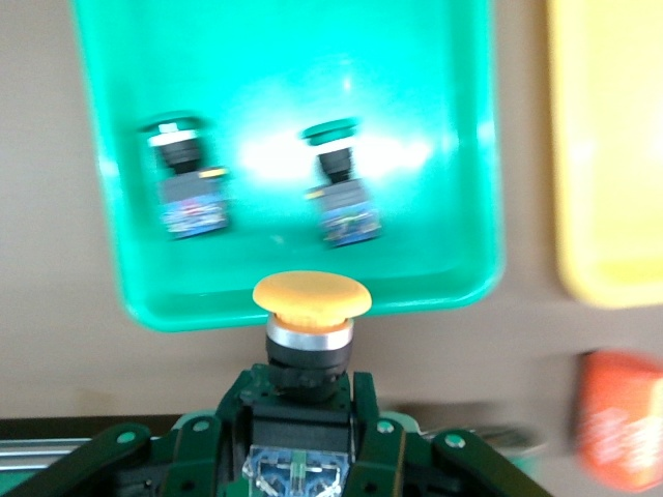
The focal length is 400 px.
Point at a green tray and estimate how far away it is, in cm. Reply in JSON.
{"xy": [265, 69], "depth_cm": 27.1}
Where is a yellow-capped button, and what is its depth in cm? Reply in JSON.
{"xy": [314, 302], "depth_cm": 13.6}
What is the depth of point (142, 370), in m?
0.301
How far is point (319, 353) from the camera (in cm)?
13.3
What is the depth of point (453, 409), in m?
0.304
